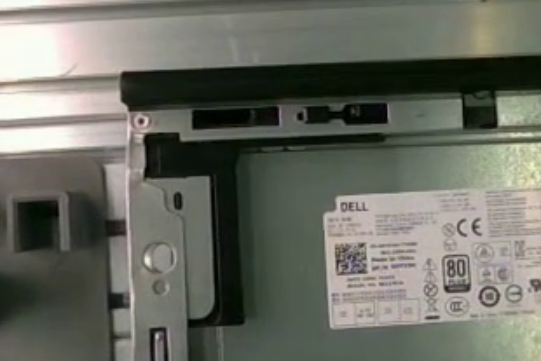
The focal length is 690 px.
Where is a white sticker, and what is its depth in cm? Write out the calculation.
Pixel: (472, 253)
Edge pixels: (440, 192), (448, 321)
Size in the image = √((448 − 440)² + (321 − 192)²) = 129 px
True size ≈ 4.2 cm
Depth = focal length × true size / size in the image = 690 × 4.2 / 129 = 22.5 cm
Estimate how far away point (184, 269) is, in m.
0.21
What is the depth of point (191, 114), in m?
0.21
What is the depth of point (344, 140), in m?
0.22
